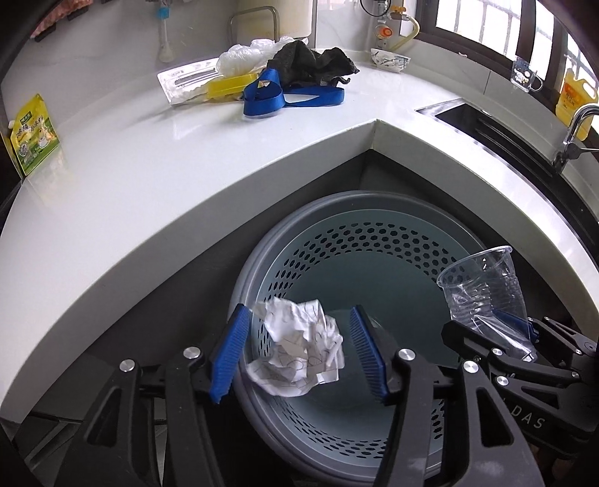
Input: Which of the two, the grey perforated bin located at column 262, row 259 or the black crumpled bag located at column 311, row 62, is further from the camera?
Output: The black crumpled bag, I'd say.
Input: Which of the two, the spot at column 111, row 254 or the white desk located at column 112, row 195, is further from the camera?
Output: The white desk located at column 112, row 195, I'd say.
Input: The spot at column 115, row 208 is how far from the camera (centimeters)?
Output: Depth: 11.2cm.
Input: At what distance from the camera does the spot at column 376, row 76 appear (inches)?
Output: I'd say 14.4in.
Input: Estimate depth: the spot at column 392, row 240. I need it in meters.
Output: Its depth is about 0.257m.
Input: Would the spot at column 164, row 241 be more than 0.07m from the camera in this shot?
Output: yes
